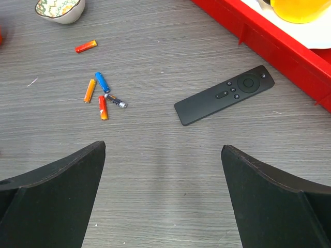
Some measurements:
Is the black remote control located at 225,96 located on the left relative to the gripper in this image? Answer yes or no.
No.
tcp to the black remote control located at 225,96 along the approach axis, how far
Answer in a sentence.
Projected onto the approach axis, the distance from the fingertips to the black remote control located at 225,96 comes to 6 in.
